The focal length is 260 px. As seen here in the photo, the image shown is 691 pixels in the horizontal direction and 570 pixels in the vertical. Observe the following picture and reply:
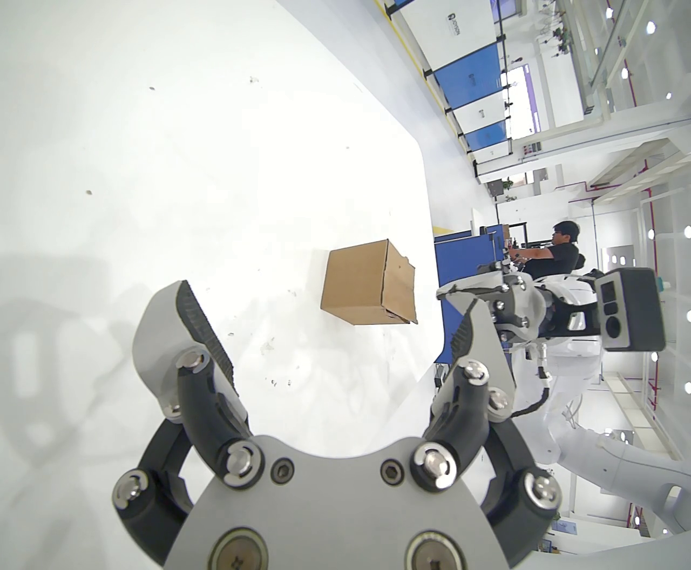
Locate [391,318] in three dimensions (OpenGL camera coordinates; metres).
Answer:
(0.065, -0.033, -0.305)

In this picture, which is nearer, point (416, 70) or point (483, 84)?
point (416, 70)

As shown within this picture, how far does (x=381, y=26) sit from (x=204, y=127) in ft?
11.084

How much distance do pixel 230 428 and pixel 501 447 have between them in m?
0.075

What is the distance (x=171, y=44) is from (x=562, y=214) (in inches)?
278.92

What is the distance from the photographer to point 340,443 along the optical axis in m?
0.321

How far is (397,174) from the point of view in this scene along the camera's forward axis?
0.557m

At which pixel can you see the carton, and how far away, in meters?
[356,290], 0.288 meters

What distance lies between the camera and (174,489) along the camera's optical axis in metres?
0.067

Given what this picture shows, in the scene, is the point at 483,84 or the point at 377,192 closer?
the point at 377,192

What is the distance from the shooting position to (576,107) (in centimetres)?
427.1

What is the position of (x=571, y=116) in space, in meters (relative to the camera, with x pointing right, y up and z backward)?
(4.321, 3.208, -4.341)

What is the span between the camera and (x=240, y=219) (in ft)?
0.749

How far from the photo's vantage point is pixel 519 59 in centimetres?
437.5

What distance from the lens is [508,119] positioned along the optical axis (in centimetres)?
431.9

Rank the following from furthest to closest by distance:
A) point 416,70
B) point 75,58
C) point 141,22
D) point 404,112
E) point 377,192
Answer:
point 416,70
point 404,112
point 377,192
point 141,22
point 75,58

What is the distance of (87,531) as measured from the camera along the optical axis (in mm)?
125

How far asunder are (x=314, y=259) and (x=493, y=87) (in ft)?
17.428
